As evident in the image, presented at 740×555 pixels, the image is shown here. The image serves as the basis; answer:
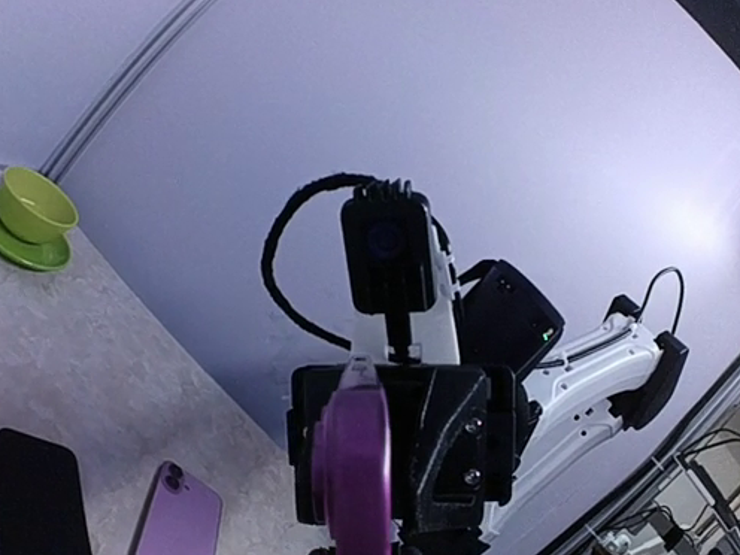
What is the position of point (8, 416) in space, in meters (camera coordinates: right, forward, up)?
(-0.282, 0.333, -0.105)

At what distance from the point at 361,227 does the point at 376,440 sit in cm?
14.5

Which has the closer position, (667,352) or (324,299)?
(667,352)

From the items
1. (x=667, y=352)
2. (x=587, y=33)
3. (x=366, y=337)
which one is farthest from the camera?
(x=587, y=33)

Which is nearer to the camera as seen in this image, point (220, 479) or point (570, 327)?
point (220, 479)

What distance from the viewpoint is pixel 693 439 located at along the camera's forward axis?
68.6cm

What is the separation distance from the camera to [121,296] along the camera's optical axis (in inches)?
25.49

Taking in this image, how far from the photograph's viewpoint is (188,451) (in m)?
0.504

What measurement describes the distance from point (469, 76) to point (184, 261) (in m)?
0.501

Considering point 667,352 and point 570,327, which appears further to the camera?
point 570,327

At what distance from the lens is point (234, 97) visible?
75.0 centimetres

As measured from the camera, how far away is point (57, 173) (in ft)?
2.515

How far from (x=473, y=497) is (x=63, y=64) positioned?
75.3 cm

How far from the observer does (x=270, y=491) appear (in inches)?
22.23

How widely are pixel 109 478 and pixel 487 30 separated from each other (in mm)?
741

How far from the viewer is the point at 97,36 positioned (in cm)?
63.7

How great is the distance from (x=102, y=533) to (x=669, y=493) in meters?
0.778

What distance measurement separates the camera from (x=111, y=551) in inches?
12.44

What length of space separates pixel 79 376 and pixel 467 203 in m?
0.537

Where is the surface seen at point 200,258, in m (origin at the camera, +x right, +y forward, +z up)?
(-0.252, 0.760, 0.029)

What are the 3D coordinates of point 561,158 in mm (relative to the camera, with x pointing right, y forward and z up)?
(275, 712, 172)

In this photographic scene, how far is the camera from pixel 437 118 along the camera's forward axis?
72.6 centimetres

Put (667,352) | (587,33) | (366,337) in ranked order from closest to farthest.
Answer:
(366,337)
(667,352)
(587,33)
